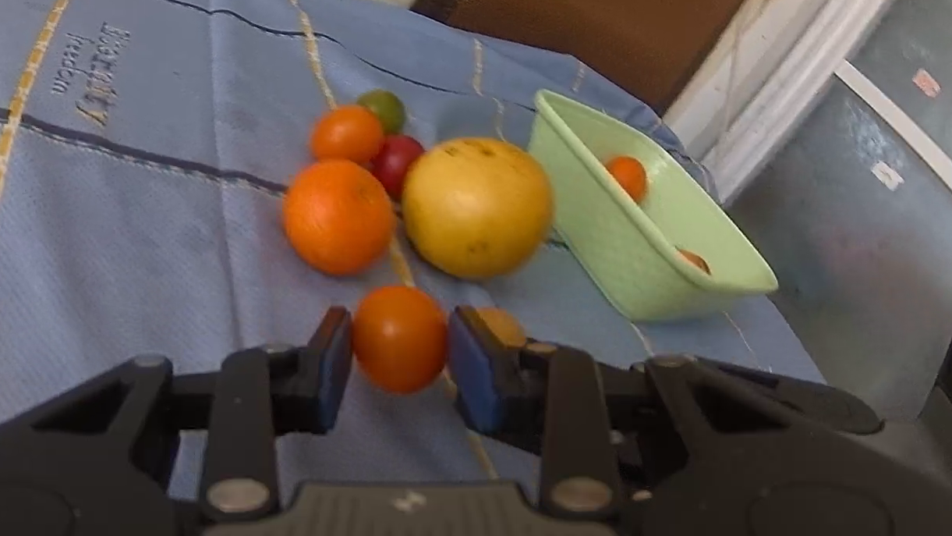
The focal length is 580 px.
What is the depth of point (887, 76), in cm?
49.6
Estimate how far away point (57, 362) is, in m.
0.123
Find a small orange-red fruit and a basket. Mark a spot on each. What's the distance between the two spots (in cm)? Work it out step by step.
Small orange-red fruit: at (399, 338), depth ≈ 13.7 cm
Basket: at (652, 243), depth ≈ 27.1 cm
Gap in the image plane ≈ 12.4 cm
Depth gap = 27.1 − 13.7 = 13.4 cm
Distance = √(gap in the image plane² + depth gap²) = √(12.4² + 13.4²) = 18.3 cm
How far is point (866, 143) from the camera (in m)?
0.512
